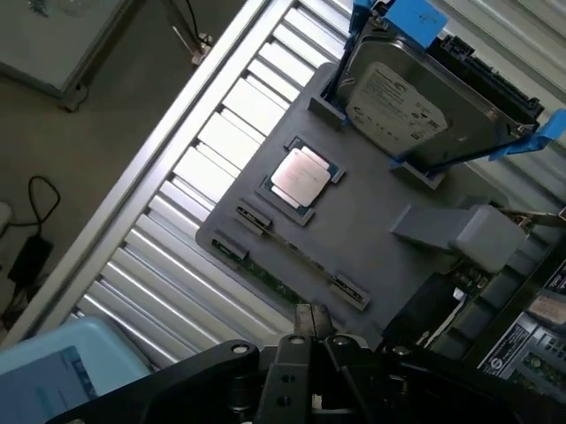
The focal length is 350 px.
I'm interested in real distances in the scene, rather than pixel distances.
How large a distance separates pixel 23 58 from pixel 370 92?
1.165 metres

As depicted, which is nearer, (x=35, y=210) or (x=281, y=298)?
(x=281, y=298)

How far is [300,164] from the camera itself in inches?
12.01

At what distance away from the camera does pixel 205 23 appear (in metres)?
1.147

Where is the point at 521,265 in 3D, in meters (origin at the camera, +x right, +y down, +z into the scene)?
(0.227, 0.047, 0.327)

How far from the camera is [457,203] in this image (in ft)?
1.047

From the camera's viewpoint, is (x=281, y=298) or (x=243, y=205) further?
(x=281, y=298)

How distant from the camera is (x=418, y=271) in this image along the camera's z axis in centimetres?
32.1

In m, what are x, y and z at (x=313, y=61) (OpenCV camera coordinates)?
(0.029, -0.144, 0.323)

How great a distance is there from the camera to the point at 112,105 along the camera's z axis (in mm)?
1181

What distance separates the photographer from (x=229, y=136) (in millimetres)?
327

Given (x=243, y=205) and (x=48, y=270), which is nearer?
(x=243, y=205)

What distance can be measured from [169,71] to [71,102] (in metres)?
0.340

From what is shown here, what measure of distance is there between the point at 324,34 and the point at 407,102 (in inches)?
6.07

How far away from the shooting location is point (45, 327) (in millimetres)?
338

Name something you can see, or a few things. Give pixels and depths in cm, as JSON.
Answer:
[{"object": "bare processor chip", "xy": [301, 176], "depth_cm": 30.6}, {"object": "ram", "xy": [280, 283], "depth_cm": 32.0}, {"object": "hard drive", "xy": [416, 98], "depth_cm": 20.2}, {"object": "grey holder tray", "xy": [371, 238], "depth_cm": 32.1}]

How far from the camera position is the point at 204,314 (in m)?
0.335

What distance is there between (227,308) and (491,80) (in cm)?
27.5
